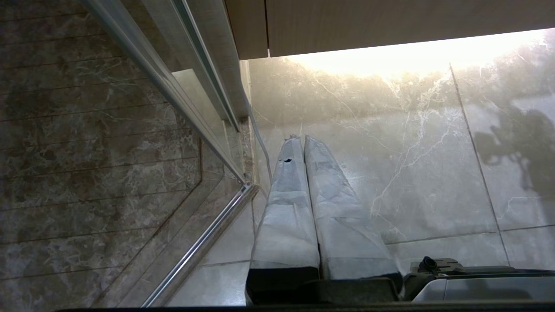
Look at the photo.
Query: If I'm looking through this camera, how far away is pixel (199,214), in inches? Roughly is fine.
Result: About 25 inches.
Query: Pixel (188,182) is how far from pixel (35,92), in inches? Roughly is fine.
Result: Approximately 19 inches.
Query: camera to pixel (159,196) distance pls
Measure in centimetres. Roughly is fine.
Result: Looks like 65 centimetres.
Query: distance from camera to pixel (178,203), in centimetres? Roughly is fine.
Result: It's roughly 64 centimetres from the lens.
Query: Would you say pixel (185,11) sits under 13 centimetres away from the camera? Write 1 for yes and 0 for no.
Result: 0
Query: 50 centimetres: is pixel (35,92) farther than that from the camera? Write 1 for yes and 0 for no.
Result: 1
